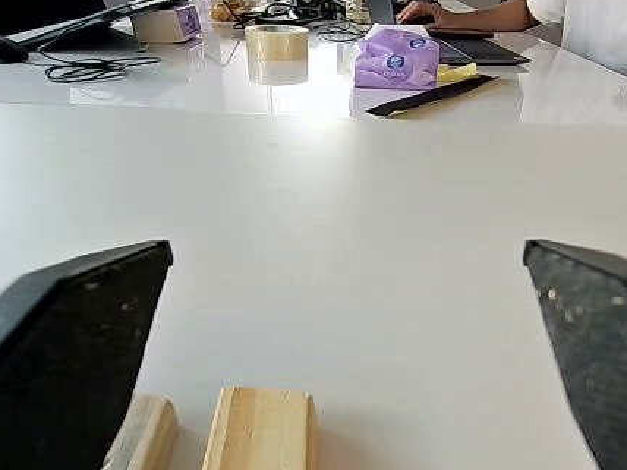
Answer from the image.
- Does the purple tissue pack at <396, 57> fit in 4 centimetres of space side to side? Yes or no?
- No
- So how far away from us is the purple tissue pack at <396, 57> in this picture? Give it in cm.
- Depth: 57.9 centimetres.
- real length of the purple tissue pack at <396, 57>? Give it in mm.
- It's 106 millimetres long.
